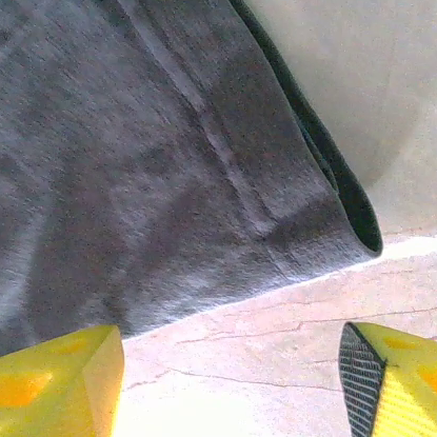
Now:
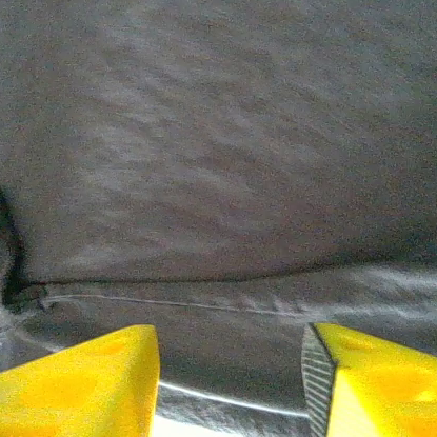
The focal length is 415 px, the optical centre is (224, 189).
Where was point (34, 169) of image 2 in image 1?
out of view
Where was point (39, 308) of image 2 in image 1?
out of view
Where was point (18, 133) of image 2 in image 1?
out of view
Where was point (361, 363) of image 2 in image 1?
on the gripper
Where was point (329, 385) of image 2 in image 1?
on the gripper
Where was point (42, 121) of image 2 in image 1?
out of view
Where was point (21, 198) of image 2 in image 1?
out of view
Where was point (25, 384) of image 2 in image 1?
on the gripper
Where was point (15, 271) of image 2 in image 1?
out of view
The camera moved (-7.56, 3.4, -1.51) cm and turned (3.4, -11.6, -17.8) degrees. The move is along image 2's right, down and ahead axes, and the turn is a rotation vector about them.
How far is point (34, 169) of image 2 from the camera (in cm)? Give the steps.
Match in image 1: out of view, so can't triangulate
Estimated depth ≈ 30.6 cm
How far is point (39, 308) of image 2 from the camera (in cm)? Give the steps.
Match in image 1: out of view, so can't triangulate
Estimated depth ≈ 35.7 cm
